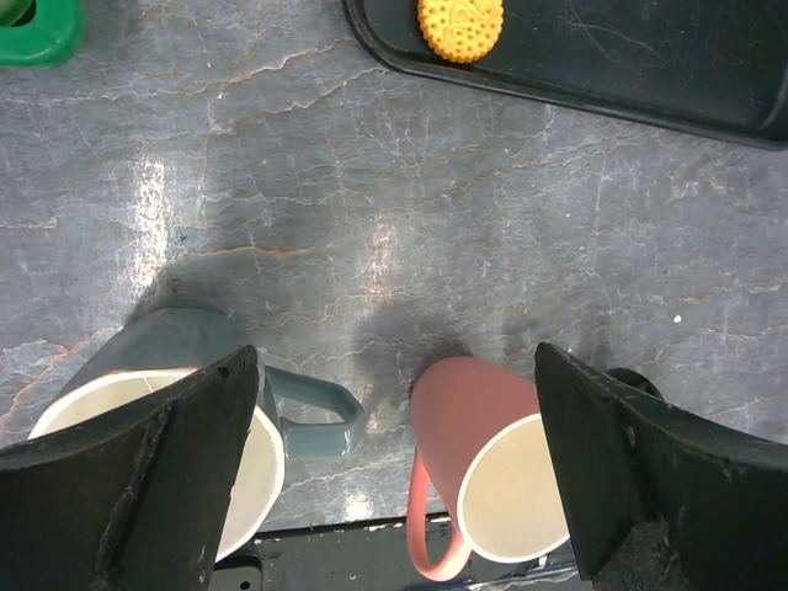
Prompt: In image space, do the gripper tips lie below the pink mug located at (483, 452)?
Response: Nope.

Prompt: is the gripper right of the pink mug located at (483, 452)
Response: Nope.

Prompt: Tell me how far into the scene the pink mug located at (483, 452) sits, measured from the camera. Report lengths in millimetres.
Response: Around 213 millimetres.

